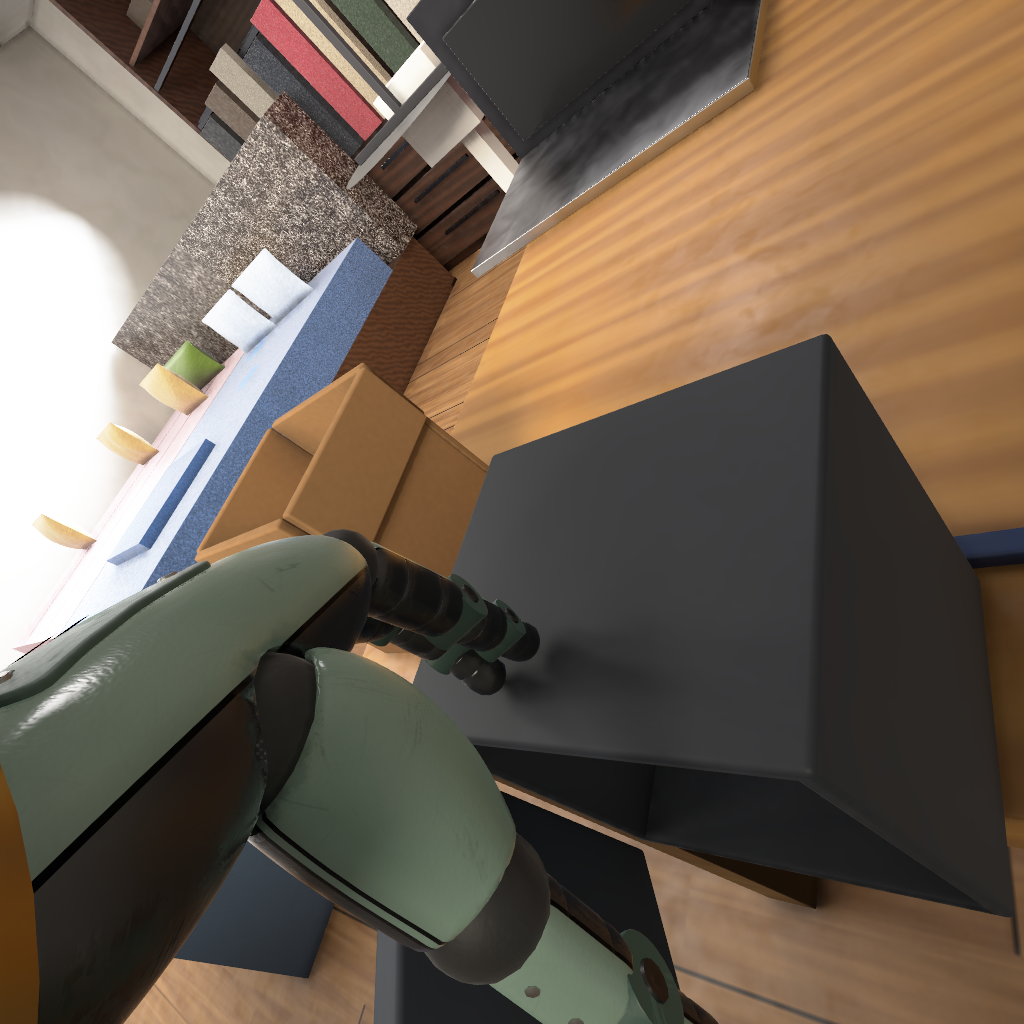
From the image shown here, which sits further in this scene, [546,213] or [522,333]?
[546,213]

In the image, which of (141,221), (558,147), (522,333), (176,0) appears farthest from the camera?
(141,221)

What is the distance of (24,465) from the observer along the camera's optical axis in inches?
178.92

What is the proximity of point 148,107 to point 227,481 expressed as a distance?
4.837m

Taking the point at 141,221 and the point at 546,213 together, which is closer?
the point at 546,213

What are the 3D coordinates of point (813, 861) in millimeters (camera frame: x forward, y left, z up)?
(238, -113, -131)

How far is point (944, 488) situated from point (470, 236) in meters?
3.665

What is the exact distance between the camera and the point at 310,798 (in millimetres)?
70

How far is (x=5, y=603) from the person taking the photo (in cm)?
432.8

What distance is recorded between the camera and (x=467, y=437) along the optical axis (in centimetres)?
65.6

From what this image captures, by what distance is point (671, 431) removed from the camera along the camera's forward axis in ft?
0.652

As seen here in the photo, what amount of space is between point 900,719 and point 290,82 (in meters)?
3.861

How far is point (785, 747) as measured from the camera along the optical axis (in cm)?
12.4

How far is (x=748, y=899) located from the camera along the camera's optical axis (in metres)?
0.953

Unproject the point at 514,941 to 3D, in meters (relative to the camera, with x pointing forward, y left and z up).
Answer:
(0.079, 0.000, -0.054)

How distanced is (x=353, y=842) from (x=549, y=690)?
10.9 centimetres

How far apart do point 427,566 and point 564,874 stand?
21.6 cm

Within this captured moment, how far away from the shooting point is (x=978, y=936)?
2.501 feet

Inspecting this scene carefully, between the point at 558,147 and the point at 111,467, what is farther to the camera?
the point at 111,467

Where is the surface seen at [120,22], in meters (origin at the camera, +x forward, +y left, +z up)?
(3.379, 2.090, 2.613)

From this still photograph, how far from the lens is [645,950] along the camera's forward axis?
9.7 centimetres

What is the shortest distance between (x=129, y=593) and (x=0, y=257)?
3911 millimetres

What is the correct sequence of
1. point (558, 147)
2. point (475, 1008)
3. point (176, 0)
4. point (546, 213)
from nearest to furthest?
1. point (475, 1008)
2. point (546, 213)
3. point (558, 147)
4. point (176, 0)
